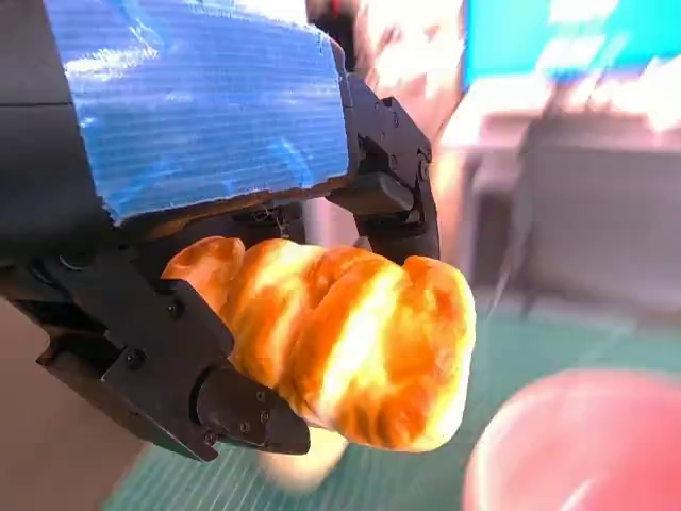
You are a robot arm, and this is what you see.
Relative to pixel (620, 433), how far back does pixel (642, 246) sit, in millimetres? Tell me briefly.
The difference in camera distance, pixel (642, 246) minus pixel (620, 433), is 622 millimetres.

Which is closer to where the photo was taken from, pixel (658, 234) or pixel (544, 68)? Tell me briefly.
Pixel (658, 234) and pixel (544, 68) differ in depth, and the closer of them is pixel (658, 234).

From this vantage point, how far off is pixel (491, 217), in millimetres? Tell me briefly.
Pixel (491, 217) sits 1124 millimetres from the camera.

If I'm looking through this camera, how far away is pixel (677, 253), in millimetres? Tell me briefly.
Measured from the camera, pixel (677, 253) is 848 millimetres away.

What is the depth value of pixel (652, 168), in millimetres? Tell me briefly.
From the lens, pixel (652, 168) is about 807 millimetres away.

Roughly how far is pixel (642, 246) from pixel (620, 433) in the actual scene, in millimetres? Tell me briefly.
Pixel (642, 246) and pixel (620, 433) sit about 790 millimetres from each other.

